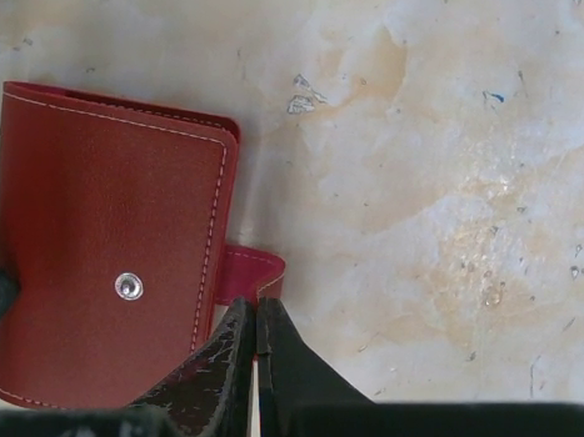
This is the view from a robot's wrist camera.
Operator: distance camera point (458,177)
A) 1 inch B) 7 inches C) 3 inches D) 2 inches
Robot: B
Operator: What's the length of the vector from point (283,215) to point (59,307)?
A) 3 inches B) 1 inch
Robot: A
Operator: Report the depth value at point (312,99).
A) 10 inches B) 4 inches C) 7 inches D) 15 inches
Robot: C
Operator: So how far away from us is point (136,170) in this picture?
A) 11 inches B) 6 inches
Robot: B
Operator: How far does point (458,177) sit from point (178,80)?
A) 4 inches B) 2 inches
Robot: A
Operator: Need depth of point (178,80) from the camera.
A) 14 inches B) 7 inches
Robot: B
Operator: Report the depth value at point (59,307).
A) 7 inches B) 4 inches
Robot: A
